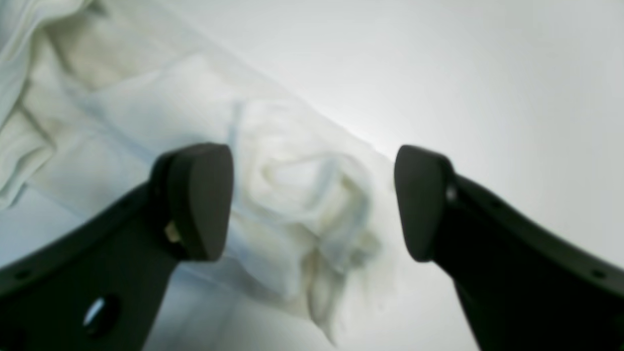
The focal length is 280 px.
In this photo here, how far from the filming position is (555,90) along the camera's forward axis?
0.224 m

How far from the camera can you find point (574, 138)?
22.7 centimetres

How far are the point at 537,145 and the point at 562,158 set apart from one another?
0.025m

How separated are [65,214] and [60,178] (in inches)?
1.04

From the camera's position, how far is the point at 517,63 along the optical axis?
22.2 centimetres

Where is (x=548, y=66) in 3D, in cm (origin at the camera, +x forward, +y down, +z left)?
(22.3, -8.9, -19.2)

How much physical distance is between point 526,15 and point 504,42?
2.8cm

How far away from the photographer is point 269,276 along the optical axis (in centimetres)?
20.6

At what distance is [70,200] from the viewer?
19.5cm

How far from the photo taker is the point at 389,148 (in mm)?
215

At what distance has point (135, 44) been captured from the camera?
0.193 metres

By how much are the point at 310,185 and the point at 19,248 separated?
0.692ft

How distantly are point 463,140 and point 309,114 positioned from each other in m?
0.124

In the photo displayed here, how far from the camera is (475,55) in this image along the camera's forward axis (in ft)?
0.718

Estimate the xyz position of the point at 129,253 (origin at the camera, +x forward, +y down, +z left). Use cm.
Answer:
(6.4, 1.8, 4.2)

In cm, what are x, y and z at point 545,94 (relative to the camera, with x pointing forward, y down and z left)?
(22.4, -6.5, -19.0)

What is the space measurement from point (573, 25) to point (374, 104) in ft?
0.583

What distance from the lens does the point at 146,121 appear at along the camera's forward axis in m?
0.190
